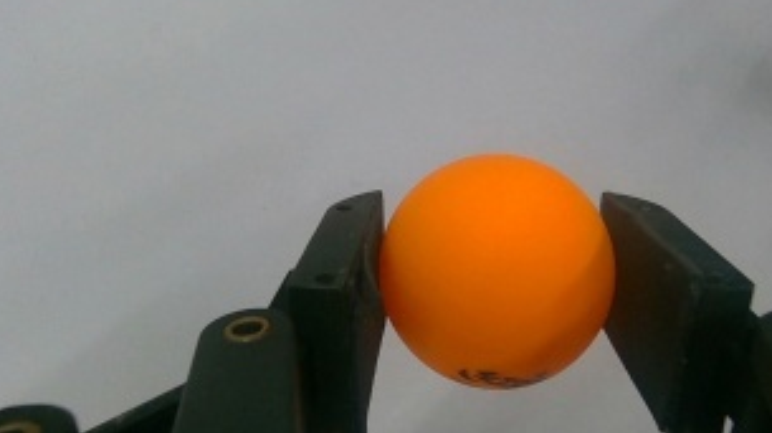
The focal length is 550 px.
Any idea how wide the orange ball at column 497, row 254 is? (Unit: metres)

Around 0.038 metres.

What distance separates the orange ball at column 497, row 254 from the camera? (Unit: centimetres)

Around 8.2 centimetres.

